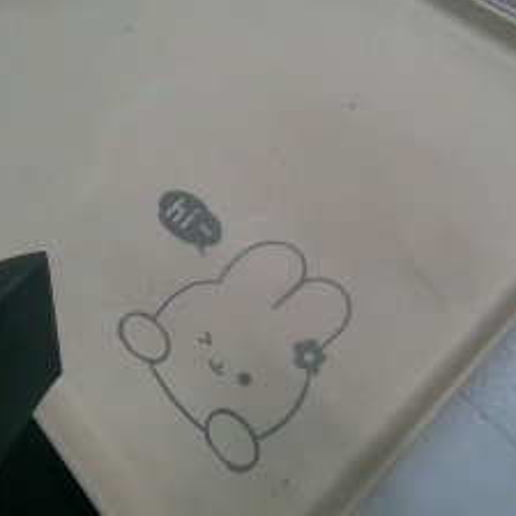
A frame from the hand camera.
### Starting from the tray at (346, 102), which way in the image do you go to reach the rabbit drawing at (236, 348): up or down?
down

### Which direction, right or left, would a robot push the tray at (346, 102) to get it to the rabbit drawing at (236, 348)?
left

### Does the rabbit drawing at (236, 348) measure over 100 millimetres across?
no

